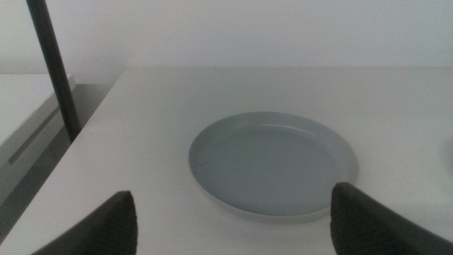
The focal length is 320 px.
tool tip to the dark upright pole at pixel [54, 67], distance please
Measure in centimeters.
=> approximately 35.8 centimeters
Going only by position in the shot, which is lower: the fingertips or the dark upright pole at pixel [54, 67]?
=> the fingertips
